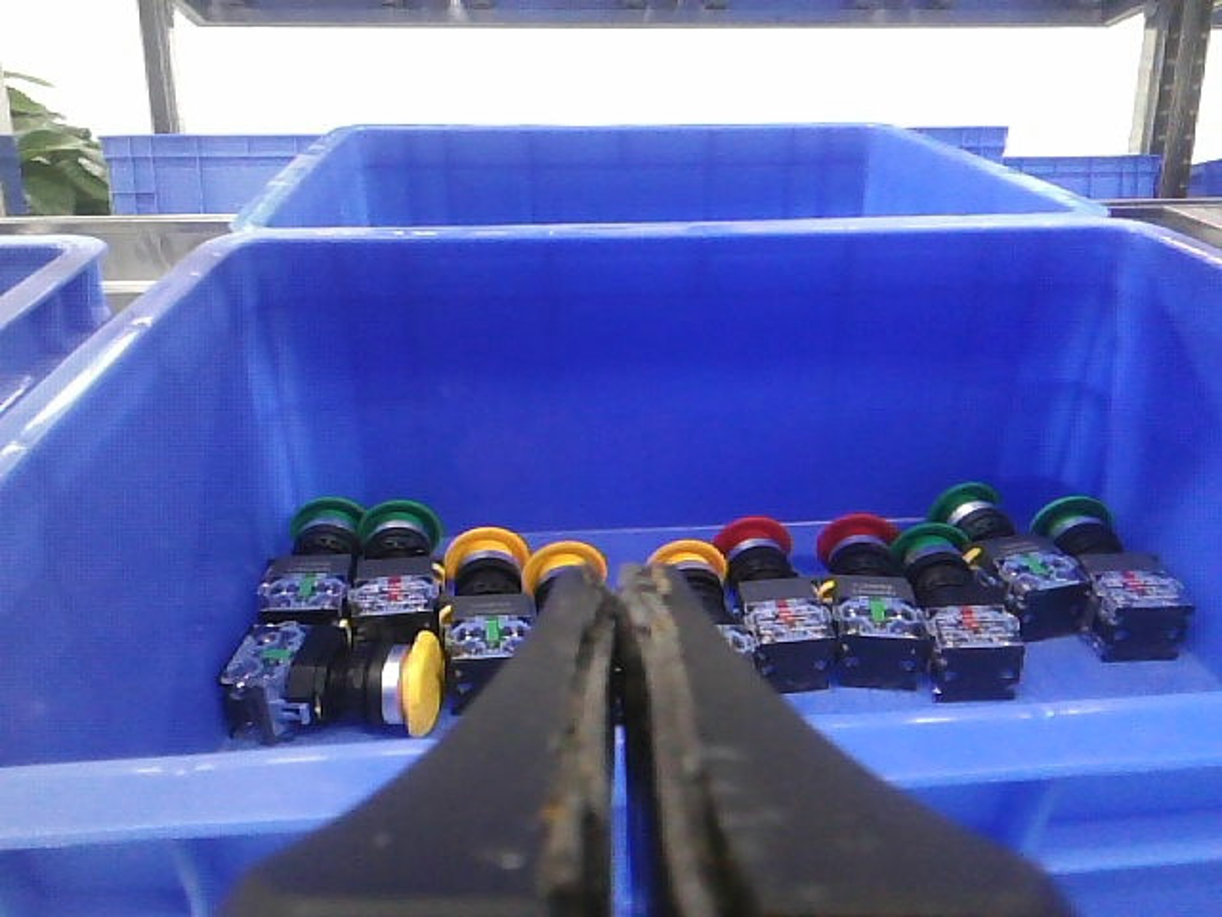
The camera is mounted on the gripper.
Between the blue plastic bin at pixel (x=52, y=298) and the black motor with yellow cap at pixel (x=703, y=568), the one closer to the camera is the blue plastic bin.
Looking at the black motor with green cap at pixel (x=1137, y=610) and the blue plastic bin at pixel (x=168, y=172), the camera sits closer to the black motor with green cap.
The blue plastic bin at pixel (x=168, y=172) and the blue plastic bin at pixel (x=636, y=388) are 47.9 inches apart.
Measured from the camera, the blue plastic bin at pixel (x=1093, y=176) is 74.8 inches away.
